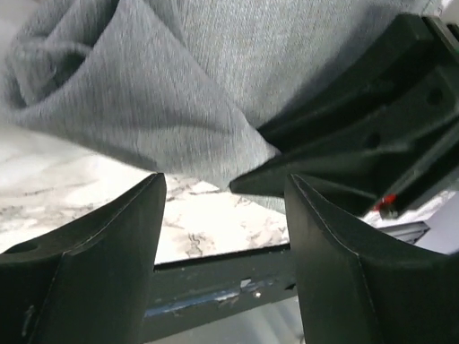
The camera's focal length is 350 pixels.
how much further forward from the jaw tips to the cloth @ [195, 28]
49 mm more.
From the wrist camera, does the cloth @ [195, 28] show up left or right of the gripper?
I'm going with left.
